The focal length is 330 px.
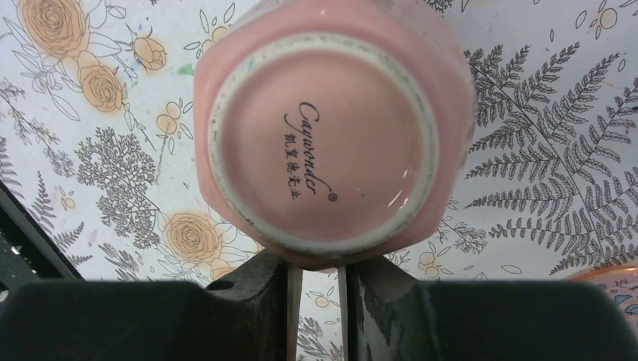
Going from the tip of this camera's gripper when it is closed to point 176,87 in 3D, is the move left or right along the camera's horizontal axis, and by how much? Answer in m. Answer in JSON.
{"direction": "left", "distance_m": 0.081}

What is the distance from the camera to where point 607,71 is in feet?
0.49

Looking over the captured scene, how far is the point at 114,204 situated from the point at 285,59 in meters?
0.20

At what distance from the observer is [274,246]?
0.09 meters

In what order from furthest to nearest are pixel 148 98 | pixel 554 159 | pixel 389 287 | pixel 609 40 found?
pixel 148 98 > pixel 554 159 > pixel 609 40 > pixel 389 287

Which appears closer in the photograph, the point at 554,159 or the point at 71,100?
the point at 554,159

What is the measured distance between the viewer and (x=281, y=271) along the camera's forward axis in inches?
3.63

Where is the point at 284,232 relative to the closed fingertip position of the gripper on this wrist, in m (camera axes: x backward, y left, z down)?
(0.065, 0.009, -0.006)

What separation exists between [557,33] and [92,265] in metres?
0.32

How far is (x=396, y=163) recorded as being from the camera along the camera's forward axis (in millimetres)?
76

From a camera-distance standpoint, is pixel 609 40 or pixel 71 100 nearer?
pixel 609 40

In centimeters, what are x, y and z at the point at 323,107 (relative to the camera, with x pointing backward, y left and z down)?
(-7.2, 0.0, -1.7)

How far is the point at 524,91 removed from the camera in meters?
0.16

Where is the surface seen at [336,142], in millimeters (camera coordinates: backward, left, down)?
(-75, -3, -10)

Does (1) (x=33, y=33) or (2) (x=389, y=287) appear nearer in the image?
(2) (x=389, y=287)

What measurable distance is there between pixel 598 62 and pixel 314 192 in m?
0.16

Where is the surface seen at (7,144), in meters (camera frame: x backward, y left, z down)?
(-0.214, 0.208, -0.026)

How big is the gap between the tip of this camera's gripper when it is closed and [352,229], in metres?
0.07

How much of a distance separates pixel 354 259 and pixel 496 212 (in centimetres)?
12.8

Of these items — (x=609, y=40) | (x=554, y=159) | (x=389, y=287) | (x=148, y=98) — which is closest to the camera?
(x=389, y=287)

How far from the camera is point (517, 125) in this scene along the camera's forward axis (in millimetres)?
163

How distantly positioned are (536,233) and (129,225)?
258 millimetres

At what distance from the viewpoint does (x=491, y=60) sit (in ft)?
0.51

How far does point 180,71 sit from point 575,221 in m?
0.23

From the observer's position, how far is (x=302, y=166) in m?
0.08

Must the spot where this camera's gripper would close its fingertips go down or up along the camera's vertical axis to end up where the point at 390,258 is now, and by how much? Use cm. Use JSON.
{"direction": "down", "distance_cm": 2.8}

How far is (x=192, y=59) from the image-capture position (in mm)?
175
